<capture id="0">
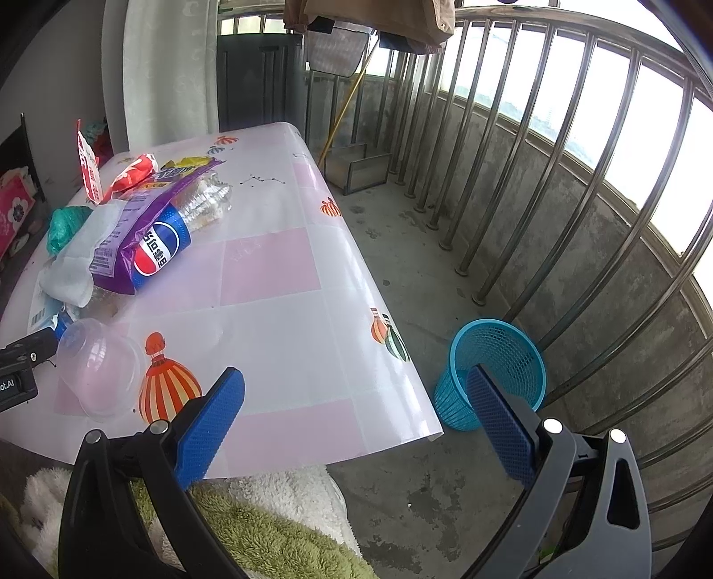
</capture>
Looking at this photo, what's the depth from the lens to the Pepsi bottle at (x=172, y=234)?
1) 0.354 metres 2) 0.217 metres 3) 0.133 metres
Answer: 2) 0.217 metres
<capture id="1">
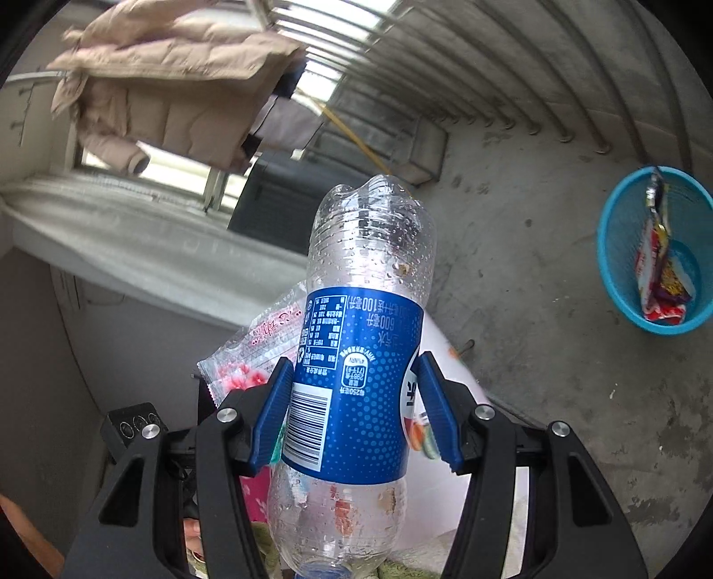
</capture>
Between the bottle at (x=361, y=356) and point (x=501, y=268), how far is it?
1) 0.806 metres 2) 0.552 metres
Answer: 1) 0.806 metres
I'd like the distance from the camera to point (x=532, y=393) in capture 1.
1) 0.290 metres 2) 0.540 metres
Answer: 2) 0.540 metres
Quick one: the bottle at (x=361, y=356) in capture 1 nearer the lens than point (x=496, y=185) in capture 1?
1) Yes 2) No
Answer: 1) Yes
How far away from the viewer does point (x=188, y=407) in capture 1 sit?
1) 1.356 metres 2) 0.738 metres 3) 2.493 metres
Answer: 3) 2.493 metres
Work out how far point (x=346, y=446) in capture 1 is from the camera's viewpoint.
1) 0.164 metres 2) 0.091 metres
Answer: 2) 0.091 metres
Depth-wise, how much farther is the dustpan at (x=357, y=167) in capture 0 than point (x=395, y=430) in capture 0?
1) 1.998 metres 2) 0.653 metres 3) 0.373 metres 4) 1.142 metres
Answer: 4) 1.142 metres
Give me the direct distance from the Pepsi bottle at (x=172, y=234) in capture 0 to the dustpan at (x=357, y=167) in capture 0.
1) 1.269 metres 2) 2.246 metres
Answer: 1) 1.269 metres
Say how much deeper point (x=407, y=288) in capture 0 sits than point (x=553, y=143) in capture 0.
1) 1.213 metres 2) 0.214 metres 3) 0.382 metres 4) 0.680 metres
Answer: 3) 0.382 metres
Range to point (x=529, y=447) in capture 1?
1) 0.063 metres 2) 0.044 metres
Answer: 1) 0.063 metres
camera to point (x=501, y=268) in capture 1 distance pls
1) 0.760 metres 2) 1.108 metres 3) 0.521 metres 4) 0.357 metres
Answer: 1) 0.760 metres
